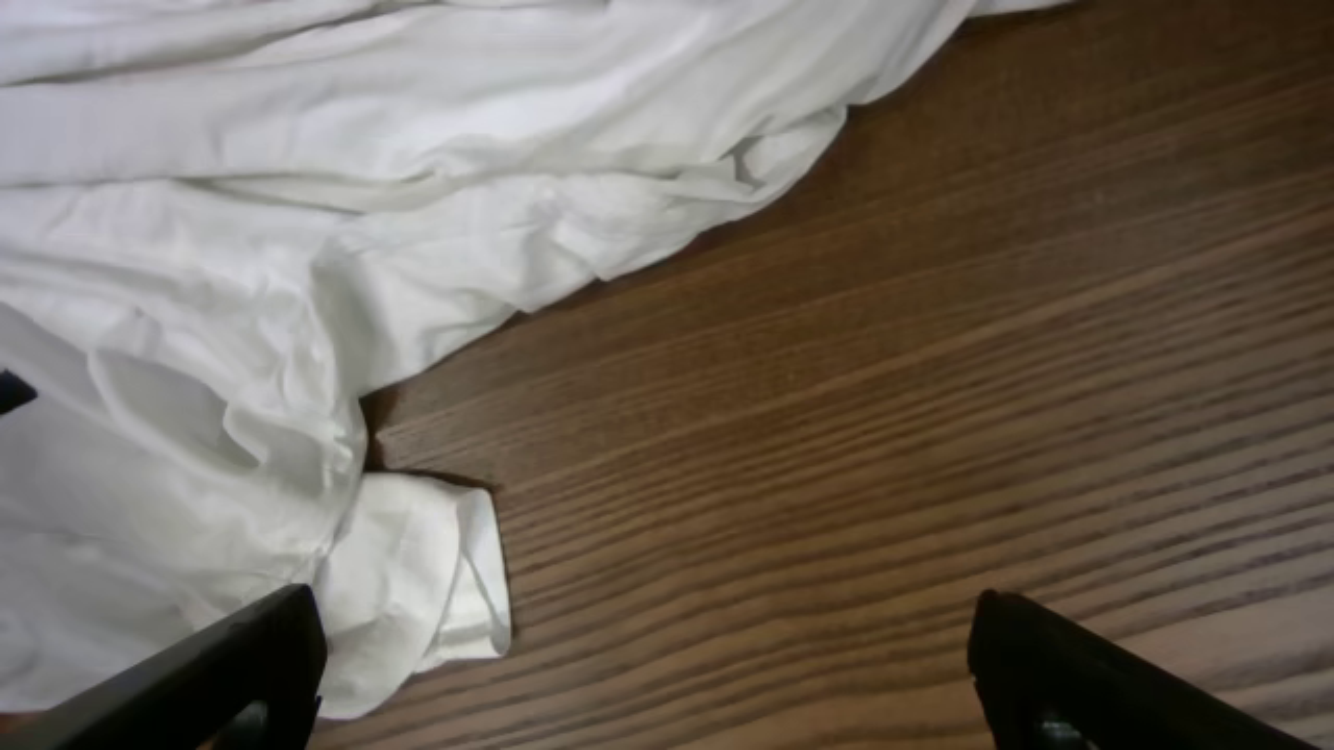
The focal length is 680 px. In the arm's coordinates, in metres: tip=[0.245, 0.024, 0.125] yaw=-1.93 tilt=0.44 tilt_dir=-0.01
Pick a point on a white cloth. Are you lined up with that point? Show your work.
White cloth: at (322, 178)
Going straight down, the gripper lands at: (727, 470)
Gap right in the picture ~ -0.154 m
Gap up in the picture ~ 0.105 m
Picture right, in the arm's axes = (cos(yaw), sin(yaw)) = (cos(-1.93), sin(-1.93)) = (-0.352, -0.936)
Picture up, in the arm's axes = (-sin(yaw), cos(yaw)) = (0.936, -0.352)
Move = gap right * picture right + gap up * picture up = -0.154 * (-0.352, -0.936) + 0.105 * (0.936, -0.352) = (0.152, 0.107) m
Target = tip + move = (0.245, 0.024) + (0.152, 0.107) = (0.397, 0.131) m
Distance to move = sqrt(0.152**2 + 0.107**2) = 0.186 m
Lined up (within 0.02 m)? 0.186 >= 0.02, so no
